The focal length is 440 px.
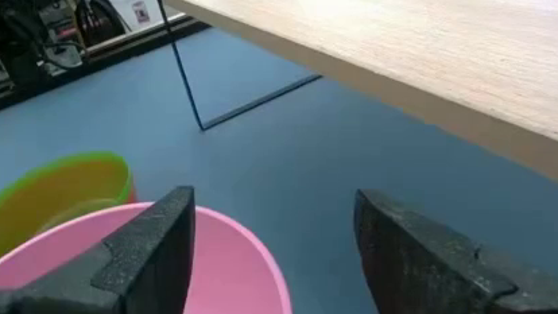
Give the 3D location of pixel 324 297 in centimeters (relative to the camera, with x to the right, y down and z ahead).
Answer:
(2.6, 8.3, 26.9)

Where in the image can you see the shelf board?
(446, 8)

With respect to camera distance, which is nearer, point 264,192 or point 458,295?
point 458,295

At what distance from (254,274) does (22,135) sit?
48.7 cm

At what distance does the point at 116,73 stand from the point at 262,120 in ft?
1.140

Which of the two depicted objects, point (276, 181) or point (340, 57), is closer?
point (340, 57)

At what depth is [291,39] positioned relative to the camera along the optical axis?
21.1 centimetres

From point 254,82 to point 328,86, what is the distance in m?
0.100

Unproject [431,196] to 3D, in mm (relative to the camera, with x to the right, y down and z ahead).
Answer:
(108, 27, 328)

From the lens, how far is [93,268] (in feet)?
0.212

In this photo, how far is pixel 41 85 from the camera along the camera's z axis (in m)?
0.666

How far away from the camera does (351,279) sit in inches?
10.93

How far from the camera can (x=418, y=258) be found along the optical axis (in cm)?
8.1

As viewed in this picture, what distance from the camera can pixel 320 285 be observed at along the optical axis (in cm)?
27.8

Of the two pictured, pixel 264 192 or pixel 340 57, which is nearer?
pixel 340 57

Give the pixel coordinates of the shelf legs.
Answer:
(183, 76)

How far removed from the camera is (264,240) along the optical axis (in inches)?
12.48

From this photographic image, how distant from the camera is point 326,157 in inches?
15.23

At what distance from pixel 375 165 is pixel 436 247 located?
29.4cm
